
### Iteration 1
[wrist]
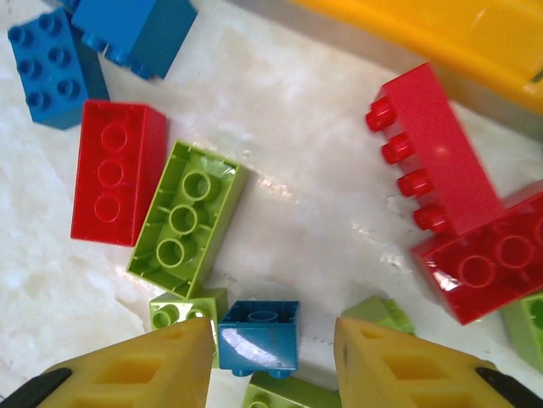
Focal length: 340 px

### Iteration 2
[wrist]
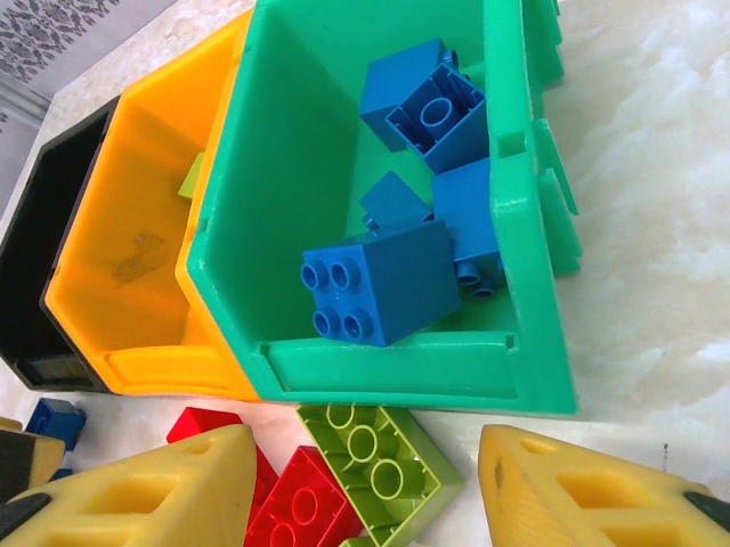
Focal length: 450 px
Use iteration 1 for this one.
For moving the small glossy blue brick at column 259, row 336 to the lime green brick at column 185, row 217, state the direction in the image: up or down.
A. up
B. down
A. up
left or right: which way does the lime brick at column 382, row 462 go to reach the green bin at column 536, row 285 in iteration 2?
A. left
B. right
B. right
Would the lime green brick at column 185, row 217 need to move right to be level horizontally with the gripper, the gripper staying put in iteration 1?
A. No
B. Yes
B. Yes
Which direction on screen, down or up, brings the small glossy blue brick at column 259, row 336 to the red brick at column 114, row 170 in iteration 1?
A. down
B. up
B. up
